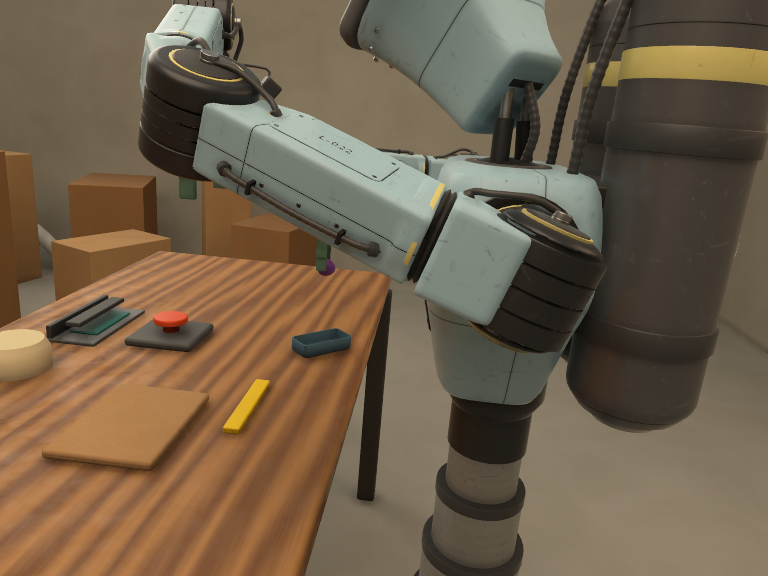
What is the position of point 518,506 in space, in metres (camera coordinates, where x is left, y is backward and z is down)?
(-0.176, -0.785, 0.287)

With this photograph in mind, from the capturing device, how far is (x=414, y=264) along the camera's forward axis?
47.0cm

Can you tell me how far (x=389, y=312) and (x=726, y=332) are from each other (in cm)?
335.7

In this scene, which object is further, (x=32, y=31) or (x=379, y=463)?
(x=32, y=31)

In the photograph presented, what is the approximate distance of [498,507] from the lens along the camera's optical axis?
0.772 metres

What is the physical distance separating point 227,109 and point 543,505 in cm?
201.6

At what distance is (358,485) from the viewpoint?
6.767ft

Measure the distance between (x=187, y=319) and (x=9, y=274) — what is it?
99.50 inches

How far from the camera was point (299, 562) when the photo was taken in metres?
0.685

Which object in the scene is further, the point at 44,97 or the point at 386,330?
the point at 44,97

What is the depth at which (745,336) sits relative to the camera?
414.0 centimetres

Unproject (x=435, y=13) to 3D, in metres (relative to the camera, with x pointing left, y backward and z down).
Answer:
(-0.056, -0.647, -0.297)

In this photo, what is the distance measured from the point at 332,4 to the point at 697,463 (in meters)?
3.735

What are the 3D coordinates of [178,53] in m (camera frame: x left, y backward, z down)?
(0.172, -0.501, -0.197)

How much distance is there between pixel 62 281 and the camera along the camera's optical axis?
3.414 metres

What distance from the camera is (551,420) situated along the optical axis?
2754 millimetres

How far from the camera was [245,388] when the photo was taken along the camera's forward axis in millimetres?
1084

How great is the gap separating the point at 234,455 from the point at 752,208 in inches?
174.91

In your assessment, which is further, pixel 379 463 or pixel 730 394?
pixel 730 394

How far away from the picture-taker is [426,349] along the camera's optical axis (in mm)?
3468

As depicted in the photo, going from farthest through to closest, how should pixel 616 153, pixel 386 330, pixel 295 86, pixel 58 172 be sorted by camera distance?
pixel 58 172, pixel 295 86, pixel 386 330, pixel 616 153

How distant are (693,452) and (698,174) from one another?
242.5 cm

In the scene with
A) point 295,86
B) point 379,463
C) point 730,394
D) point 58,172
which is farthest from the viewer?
point 58,172
